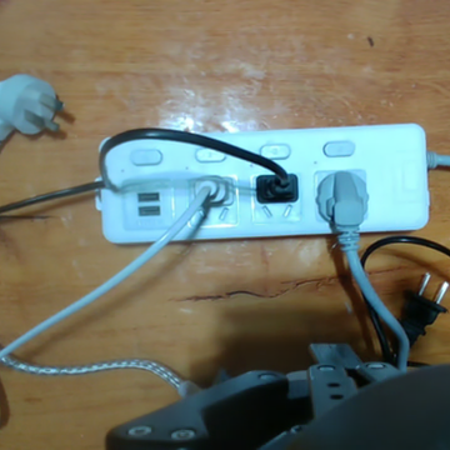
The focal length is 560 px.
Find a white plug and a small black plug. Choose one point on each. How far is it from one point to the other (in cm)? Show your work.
White plug: at (21, 106), depth ≈ 36.7 cm
Small black plug: at (421, 308), depth ≈ 38.6 cm
Offset across the image ≈ 29.7 cm
Depth offset = 38.6 - 36.7 = 1.9 cm
Distance = sqrt(offset across the image^2 + depth offset^2) = sqrt(29.7^2 + 1.9^2) = 29.8 cm
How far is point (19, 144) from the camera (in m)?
0.398
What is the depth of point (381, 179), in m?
0.369
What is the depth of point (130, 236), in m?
0.369
